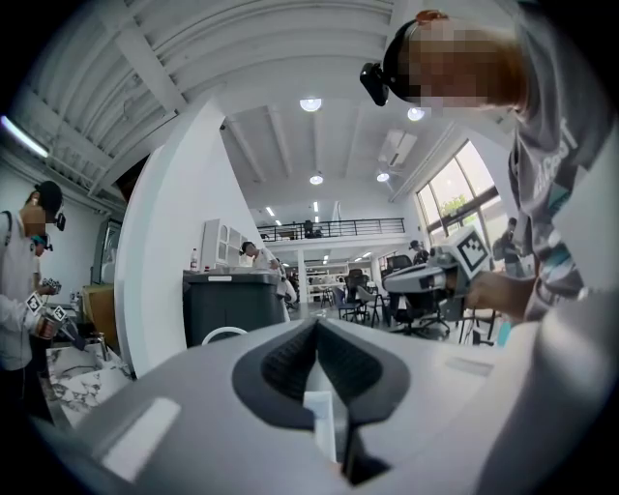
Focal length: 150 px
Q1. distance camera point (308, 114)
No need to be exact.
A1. ~3.8 m.

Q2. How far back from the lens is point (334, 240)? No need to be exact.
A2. ~6.2 m.

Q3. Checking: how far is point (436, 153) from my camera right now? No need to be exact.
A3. ~3.4 m.

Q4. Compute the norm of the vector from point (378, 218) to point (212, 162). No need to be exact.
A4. ~6.4 m.

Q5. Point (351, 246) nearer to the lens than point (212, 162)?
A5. No.

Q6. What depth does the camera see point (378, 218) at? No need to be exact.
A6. ~6.3 m.

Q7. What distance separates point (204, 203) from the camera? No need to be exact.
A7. ~1.8 m.

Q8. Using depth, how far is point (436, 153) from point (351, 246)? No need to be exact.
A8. ~4.7 m.

